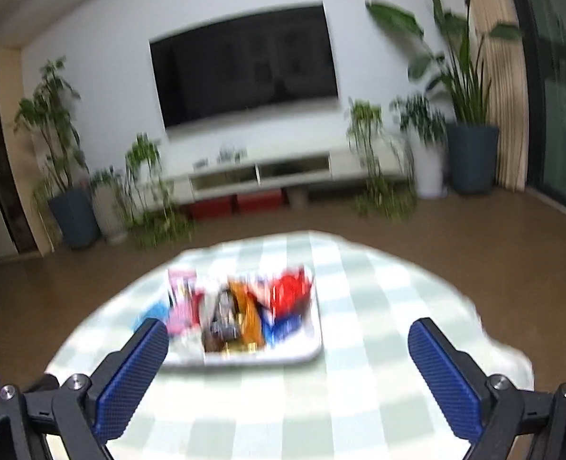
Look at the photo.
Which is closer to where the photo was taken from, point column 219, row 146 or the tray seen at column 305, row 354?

tray seen at column 305, row 354

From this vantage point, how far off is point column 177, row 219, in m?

2.07

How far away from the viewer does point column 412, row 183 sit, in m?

2.01

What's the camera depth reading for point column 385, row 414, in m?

0.25

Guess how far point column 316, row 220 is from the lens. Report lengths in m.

1.92

